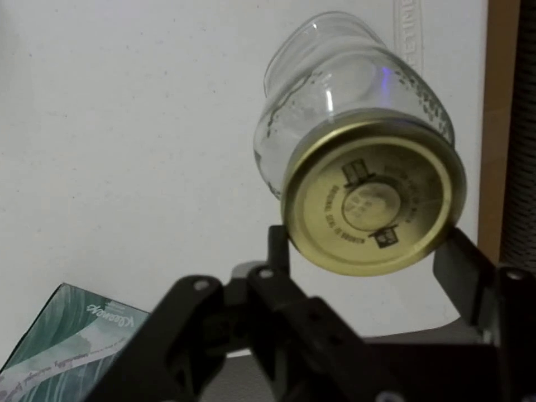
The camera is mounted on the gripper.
Prompt: Give your best guess for how wide the gold lid is. A rough figure will do.
Response: approximately 3 in

Prompt: Give me the range from the camera to the gold lid. A rough figure will do.
Response: approximately 6 in

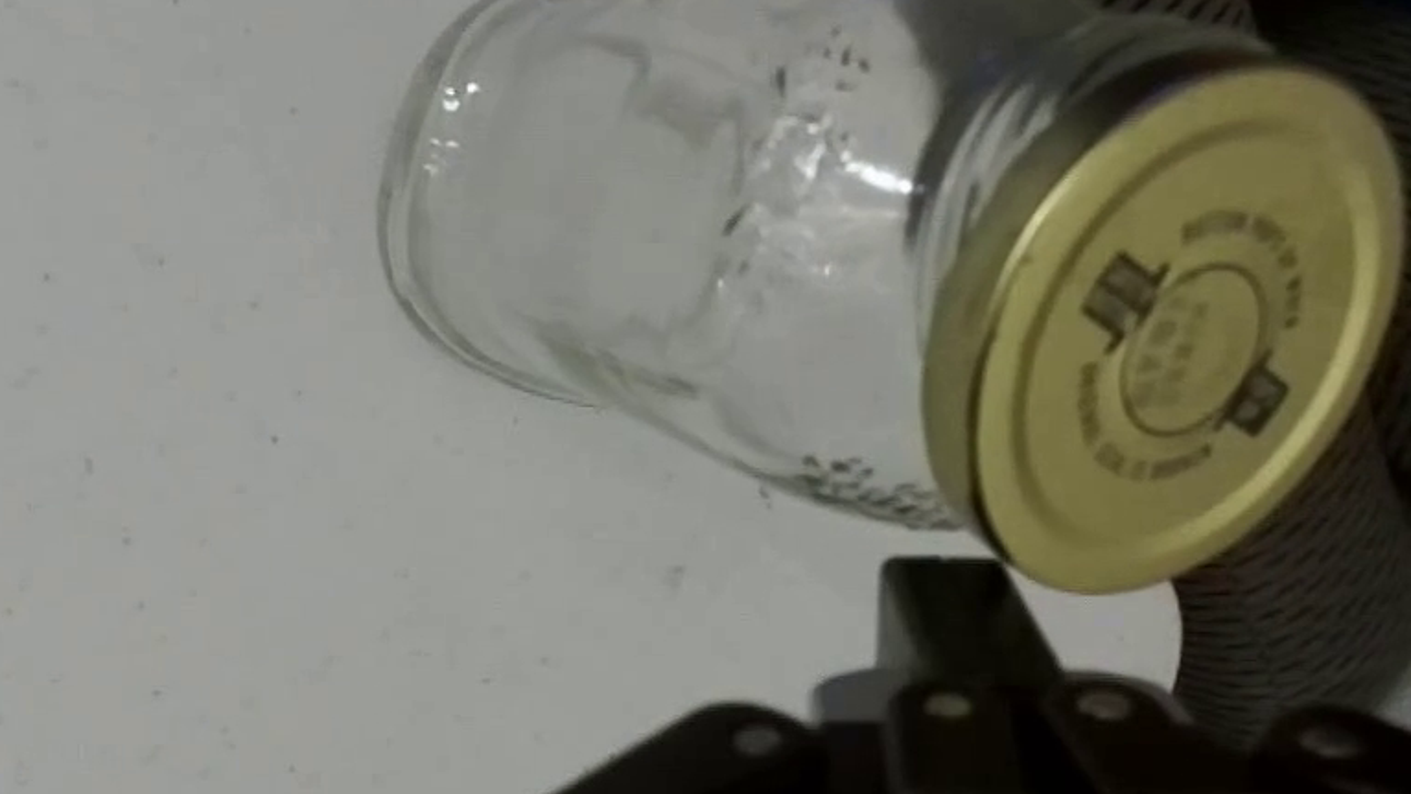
Prompt: Give me the range from the camera to the gold lid. A rough figure will do.
Response: approximately 6 in

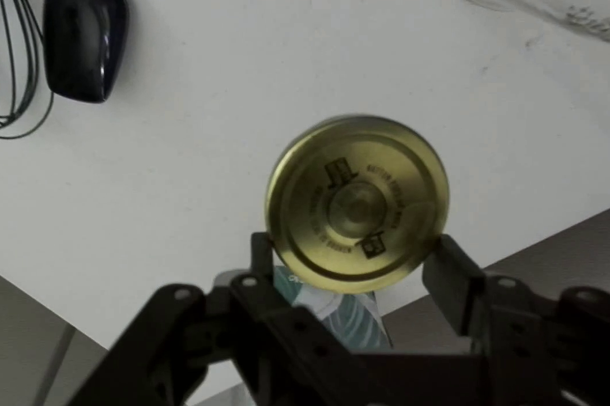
Prompt: Give me the range from the camera to the gold lid. A rough figure will do.
Response: approximately 6 in

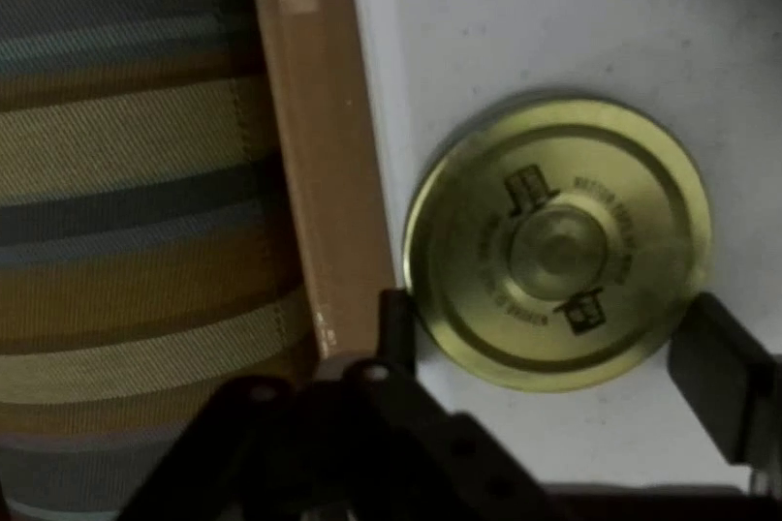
Prompt: Give me the range from the camera to the gold lid. A rough figure will do.
Response: approximately 6 in

